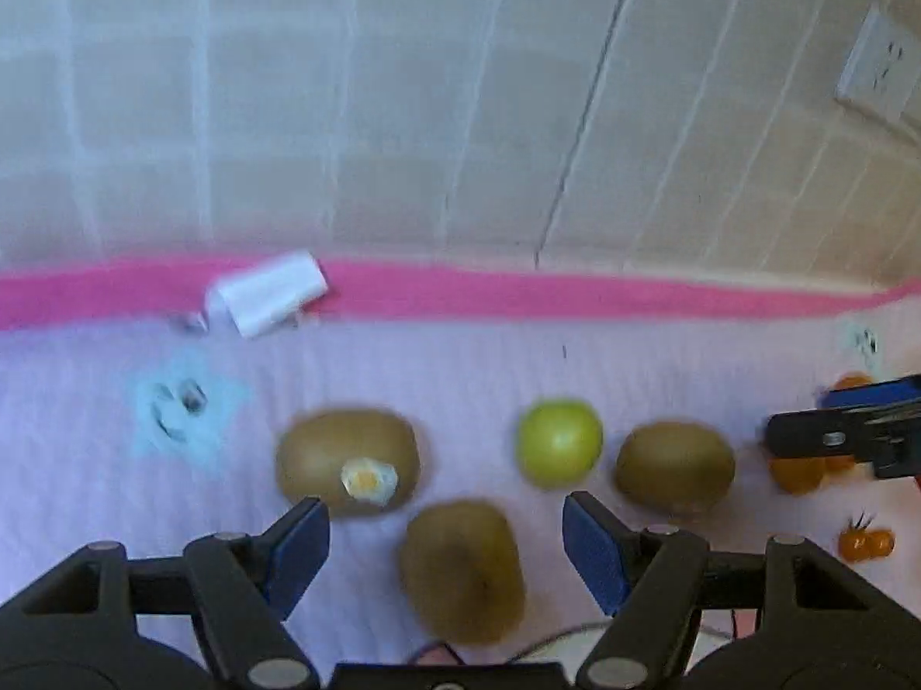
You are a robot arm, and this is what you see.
[request] Is it untrue that the small orange fruit located at (864, 541) is not right of the green apple?
A) yes B) no
[reply] A) yes
[request] For an observer opposite the camera and looking at it, does the green apple appear to the right of the stickered kiwi?
A) no B) yes
[reply] A) no
[request] Someone meant to say 'the left one' of the white tag located at (270, 291) and the wall socket, as the camera sees them, but said 'the right one' by mistake. Which did they intend, the white tag located at (270, 291) or the wall socket?
A) the white tag B) the wall socket
[reply] A) the white tag
[request] If the gripper were lined up over the stickered kiwi but meant to reach the small orange fruit located at (864, 541), which way should it shift in the image, right or left?
A) left B) right
[reply] B) right
[request] Would the pink quilted cloth located at (18, 445) be cut away before the middle if you cropped the photo bit by bit from its left side?
A) no B) yes
[reply] B) yes
